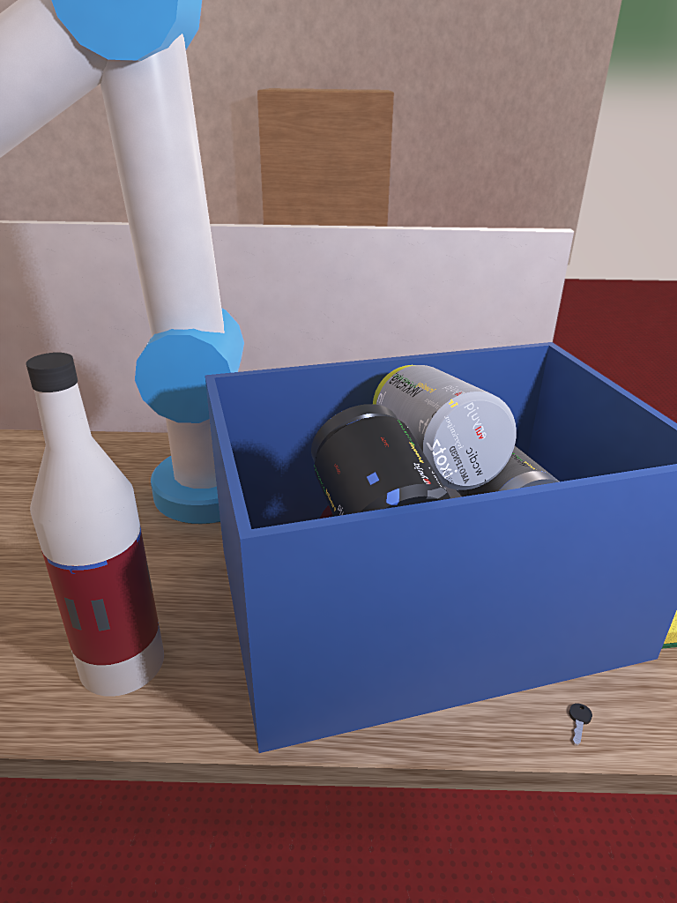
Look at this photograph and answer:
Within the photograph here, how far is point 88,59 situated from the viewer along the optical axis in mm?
537

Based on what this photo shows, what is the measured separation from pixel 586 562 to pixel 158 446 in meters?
0.636

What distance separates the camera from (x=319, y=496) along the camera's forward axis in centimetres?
71.0

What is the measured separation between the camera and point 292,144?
102.84 inches

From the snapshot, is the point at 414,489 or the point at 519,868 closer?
the point at 414,489

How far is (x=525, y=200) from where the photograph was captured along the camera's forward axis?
481.6 cm

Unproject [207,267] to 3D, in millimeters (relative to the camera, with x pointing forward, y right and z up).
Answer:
(653, -136, 191)

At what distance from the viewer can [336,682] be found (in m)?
0.489

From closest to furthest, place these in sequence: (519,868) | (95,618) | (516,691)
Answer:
(95,618)
(516,691)
(519,868)

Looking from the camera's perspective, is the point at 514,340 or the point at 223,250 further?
the point at 514,340

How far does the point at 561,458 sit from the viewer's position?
69.2 cm

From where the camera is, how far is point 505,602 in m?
0.495

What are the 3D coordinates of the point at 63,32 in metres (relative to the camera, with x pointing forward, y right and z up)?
(0.518, -0.227, 0.346)

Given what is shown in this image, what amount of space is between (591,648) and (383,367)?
1.082 feet

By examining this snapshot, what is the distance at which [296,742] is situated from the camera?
20.24 inches

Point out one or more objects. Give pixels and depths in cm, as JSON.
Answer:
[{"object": "bottle", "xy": [92, 541], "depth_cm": 46.8}]

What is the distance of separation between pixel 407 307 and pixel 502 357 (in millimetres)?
526

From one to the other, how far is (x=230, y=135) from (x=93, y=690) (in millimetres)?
3317
